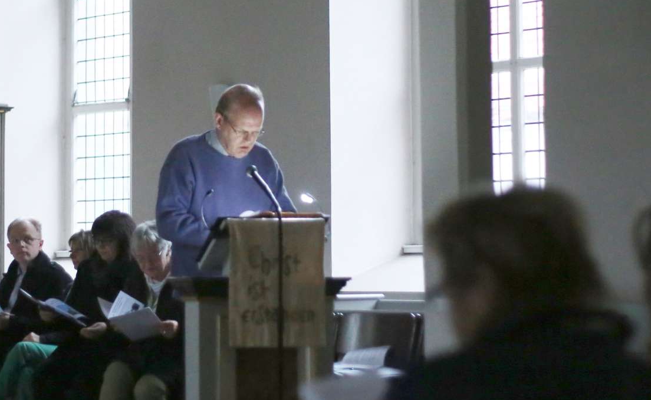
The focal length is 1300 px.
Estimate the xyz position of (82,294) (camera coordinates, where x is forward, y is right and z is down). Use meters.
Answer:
(6.81, -1.27, 0.50)

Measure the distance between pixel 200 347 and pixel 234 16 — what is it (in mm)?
4597

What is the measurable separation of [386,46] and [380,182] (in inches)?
35.7

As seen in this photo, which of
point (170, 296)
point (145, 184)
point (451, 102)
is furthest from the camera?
point (145, 184)

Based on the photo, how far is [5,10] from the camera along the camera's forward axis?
10561mm

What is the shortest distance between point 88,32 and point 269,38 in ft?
8.87

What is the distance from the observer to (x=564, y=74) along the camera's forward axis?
495 centimetres

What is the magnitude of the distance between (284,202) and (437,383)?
3951 millimetres

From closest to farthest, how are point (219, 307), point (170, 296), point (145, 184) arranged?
1. point (219, 307)
2. point (170, 296)
3. point (145, 184)

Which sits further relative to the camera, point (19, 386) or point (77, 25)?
point (77, 25)

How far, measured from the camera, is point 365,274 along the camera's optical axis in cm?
852

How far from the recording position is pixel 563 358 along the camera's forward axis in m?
1.57

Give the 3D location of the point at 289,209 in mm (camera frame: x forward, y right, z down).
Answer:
(5370, -150, 38)

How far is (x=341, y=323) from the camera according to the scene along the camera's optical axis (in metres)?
7.27

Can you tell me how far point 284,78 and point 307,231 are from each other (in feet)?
13.2

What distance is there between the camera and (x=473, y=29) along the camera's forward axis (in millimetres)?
5526

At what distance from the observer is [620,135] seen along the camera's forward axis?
478cm

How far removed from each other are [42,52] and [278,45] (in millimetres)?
2954

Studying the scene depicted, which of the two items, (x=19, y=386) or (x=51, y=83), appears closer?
(x=19, y=386)

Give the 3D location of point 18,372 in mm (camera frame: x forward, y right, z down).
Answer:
(7022, -1656, 931)

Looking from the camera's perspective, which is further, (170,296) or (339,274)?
(339,274)

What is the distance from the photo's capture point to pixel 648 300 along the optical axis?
6.63 ft

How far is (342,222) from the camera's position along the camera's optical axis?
8.41 metres
